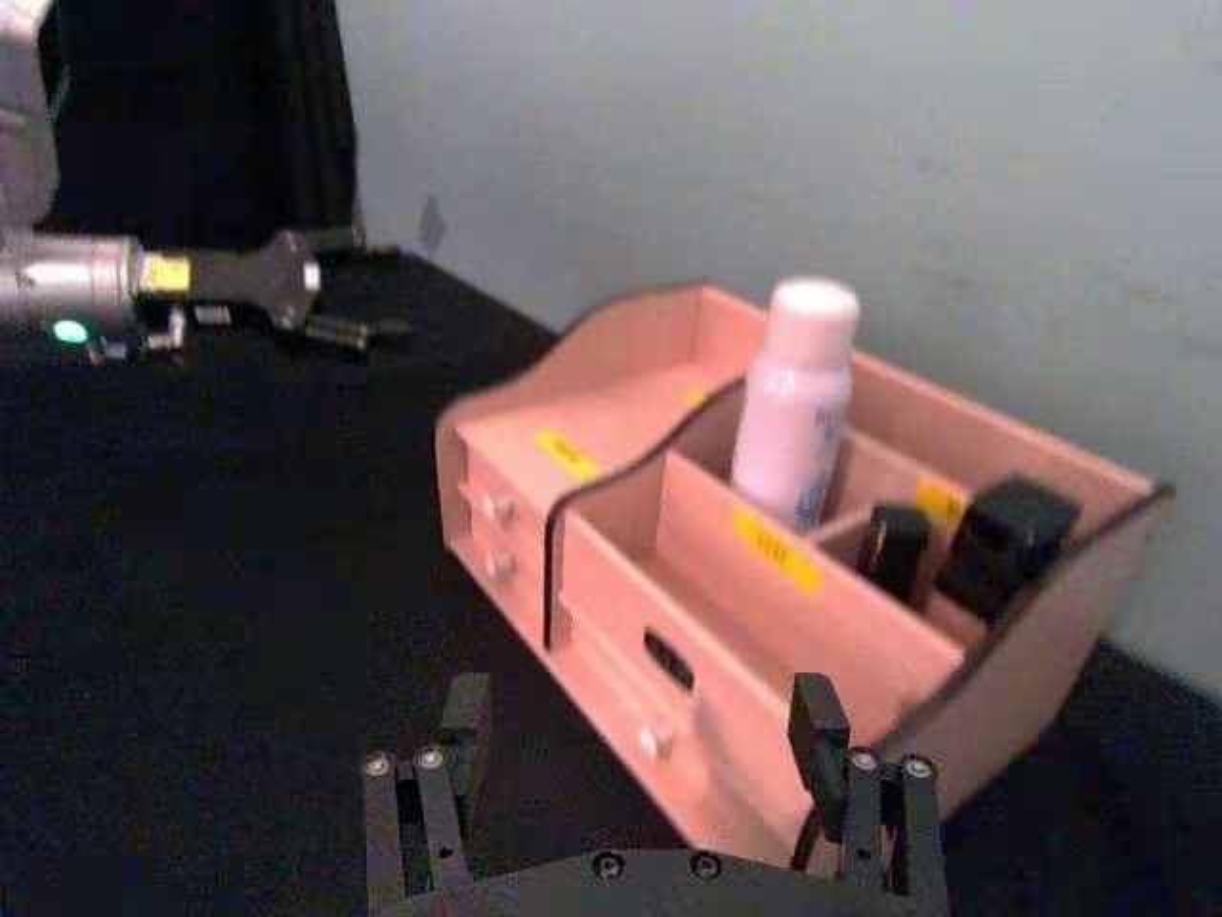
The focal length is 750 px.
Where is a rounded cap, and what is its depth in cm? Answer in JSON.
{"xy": [816, 310], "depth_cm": 28.8}
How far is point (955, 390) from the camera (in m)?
0.45
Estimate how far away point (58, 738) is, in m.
0.32
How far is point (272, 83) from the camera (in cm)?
92.5
